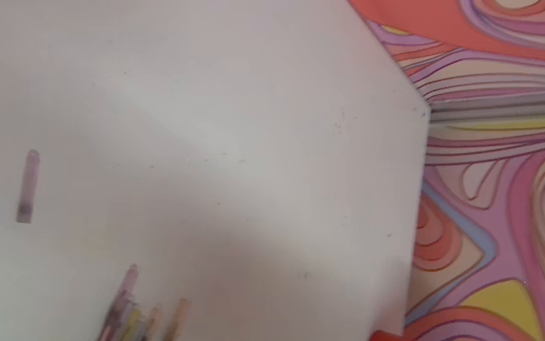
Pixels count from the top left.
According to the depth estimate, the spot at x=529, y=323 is 77cm from the camera.
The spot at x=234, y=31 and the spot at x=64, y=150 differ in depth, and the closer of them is the spot at x=64, y=150.
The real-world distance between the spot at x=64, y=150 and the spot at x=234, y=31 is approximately 24cm.
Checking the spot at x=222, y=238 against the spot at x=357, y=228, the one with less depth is the spot at x=222, y=238.
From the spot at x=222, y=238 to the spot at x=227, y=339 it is 10cm.
